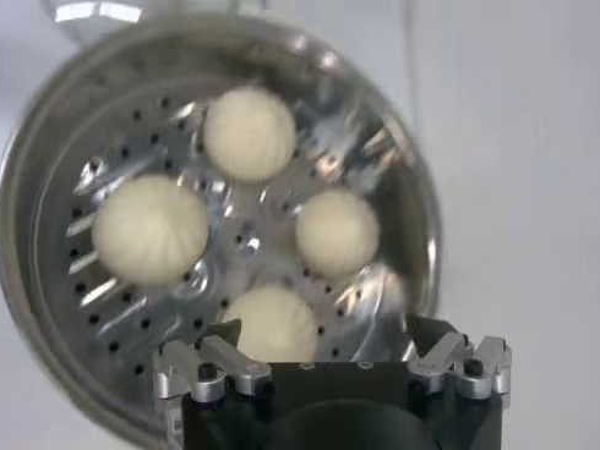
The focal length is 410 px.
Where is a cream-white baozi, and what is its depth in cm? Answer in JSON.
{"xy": [151, 225], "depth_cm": 26.0}
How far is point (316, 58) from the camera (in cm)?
31.7
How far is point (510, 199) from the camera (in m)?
0.500
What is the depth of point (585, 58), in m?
0.429
